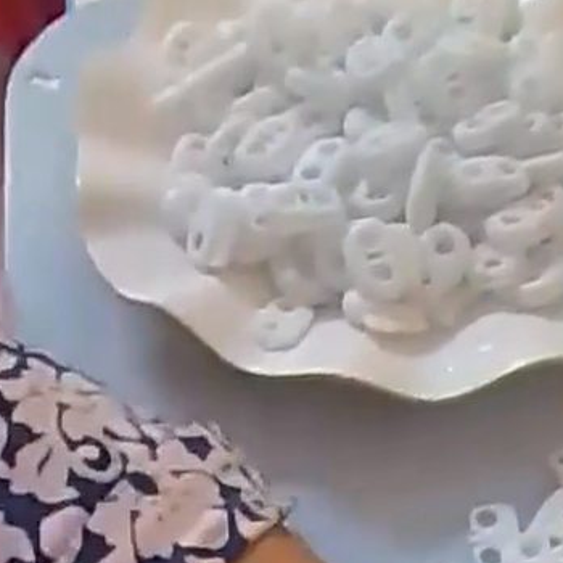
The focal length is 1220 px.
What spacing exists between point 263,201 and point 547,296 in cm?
8.1

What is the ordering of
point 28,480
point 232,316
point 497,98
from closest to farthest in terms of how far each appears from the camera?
point 28,480, point 232,316, point 497,98

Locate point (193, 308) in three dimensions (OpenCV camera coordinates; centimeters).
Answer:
(-2.2, 0.7, 31.5)

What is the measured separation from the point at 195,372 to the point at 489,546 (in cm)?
8.8

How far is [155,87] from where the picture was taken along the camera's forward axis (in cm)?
37.5

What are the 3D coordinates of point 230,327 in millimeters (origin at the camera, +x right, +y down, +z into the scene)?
(-13, 12, 313)

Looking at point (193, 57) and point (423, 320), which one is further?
point (193, 57)

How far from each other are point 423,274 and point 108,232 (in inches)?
3.57

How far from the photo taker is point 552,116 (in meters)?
0.351

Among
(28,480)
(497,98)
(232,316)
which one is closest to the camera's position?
(28,480)

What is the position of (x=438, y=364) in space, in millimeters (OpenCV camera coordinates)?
(40, 21, 312)

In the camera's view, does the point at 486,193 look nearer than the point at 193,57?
Yes

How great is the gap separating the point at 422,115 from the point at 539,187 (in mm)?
41

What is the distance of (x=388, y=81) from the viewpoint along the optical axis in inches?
14.17

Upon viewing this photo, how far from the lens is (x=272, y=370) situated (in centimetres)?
30.7

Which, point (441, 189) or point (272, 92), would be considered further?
point (272, 92)

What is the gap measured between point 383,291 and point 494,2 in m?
0.132

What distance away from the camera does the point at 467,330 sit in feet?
1.041

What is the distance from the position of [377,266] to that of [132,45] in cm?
12.2

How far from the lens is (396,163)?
0.338m

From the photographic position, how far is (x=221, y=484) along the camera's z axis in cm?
25.7

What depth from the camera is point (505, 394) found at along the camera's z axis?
29.7cm

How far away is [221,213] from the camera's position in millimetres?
336
